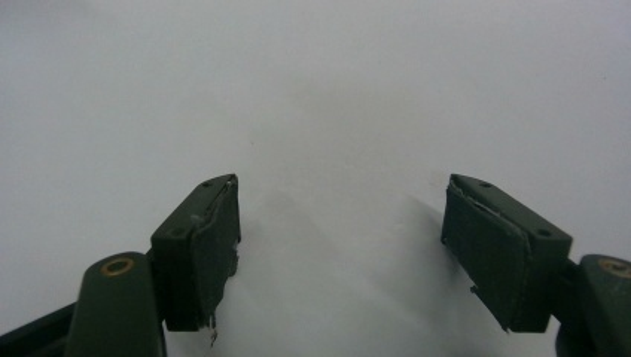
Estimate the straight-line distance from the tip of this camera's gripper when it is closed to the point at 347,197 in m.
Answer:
0.007

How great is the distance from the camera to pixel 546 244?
6.0cm

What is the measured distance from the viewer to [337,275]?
10.5 cm

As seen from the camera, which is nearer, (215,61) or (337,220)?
(337,220)

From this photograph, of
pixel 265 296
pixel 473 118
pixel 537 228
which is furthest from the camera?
pixel 473 118

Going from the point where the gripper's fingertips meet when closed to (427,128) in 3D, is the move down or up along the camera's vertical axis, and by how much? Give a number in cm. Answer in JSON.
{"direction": "up", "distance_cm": 2.7}

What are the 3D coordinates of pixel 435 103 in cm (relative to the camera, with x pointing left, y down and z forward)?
(-5.3, -3.3, 14.2)

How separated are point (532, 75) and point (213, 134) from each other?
0.148 m

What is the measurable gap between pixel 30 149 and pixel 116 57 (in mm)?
56

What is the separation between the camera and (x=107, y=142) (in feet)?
0.424

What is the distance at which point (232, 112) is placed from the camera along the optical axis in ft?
0.449

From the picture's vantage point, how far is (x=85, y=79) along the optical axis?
14.6 centimetres

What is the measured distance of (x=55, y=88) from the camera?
0.144 metres

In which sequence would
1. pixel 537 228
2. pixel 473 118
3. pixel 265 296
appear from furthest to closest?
1. pixel 473 118
2. pixel 265 296
3. pixel 537 228

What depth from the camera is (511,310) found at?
0.215 feet

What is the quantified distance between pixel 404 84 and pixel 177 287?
0.125 m

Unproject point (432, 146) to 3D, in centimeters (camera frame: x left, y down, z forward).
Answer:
(-4.7, -1.3, 13.0)

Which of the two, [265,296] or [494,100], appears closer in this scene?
[265,296]

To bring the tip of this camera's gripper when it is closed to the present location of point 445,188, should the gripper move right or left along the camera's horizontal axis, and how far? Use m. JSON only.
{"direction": "right", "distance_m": 0.040}

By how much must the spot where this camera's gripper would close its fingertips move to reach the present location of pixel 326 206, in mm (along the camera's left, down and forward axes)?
(5, 4, 5)

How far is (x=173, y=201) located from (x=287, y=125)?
0.053m

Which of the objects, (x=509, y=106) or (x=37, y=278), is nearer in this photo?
(x=37, y=278)

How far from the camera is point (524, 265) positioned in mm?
62

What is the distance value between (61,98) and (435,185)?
162 millimetres

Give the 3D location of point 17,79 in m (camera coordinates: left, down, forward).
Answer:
(0.135, -0.045, 0.146)

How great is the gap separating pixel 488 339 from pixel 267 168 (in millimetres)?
92

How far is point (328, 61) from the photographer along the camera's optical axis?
0.153 m
